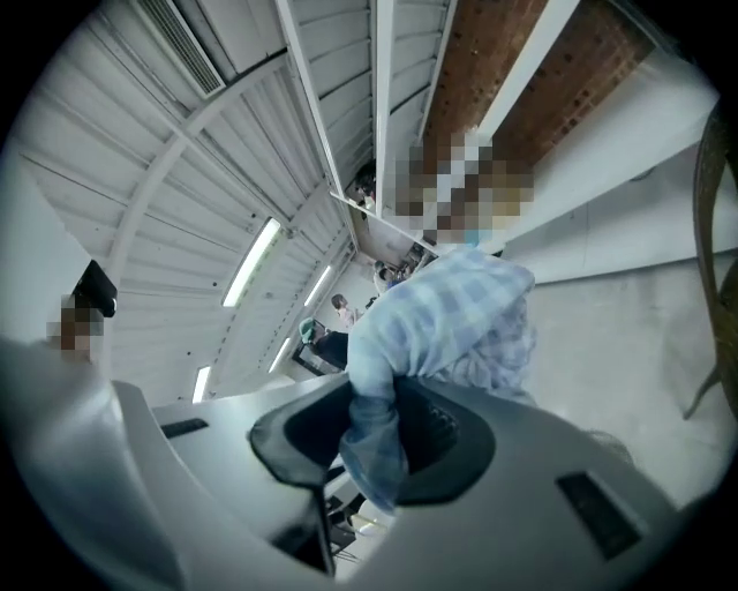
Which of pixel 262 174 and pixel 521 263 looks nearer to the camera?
pixel 521 263

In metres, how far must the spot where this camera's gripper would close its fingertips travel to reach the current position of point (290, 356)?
5.41

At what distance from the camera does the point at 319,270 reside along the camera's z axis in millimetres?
4332

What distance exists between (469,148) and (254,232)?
8.094 ft

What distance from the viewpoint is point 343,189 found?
144.6 centimetres

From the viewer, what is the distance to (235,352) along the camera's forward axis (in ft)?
8.71

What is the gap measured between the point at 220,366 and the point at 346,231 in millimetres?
4245

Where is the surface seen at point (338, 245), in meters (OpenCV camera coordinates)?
(-0.908, -1.227, 4.432)

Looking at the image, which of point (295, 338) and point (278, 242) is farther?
point (295, 338)

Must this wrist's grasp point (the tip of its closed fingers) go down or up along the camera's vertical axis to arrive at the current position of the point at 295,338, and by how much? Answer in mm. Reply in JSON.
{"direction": "down", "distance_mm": 1311}

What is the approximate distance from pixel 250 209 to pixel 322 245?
2.19 meters

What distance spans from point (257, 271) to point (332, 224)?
6.657 feet

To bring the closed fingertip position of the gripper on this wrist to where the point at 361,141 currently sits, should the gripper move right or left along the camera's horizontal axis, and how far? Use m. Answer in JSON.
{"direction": "left", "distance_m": 0.088}

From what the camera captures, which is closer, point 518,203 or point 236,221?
point 518,203

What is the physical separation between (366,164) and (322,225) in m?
2.38

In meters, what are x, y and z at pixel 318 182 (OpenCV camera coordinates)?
(-0.913, -1.847, 2.551)

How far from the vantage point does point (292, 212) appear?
95.80 inches

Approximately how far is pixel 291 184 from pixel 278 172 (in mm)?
309

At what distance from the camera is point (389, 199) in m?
1.45

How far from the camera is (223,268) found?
1.76 metres

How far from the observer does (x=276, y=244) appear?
256.7cm

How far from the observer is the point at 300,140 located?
167.9 cm

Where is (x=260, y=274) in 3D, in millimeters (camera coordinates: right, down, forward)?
(-1872, -279, 2527)

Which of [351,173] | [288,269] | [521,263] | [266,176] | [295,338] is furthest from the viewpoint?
[295,338]

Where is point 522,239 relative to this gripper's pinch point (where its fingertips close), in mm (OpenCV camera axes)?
(1415, -532, 1135)

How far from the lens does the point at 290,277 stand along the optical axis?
10.867 feet

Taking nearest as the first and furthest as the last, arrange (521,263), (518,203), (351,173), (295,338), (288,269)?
(518,203) → (521,263) → (351,173) → (288,269) → (295,338)
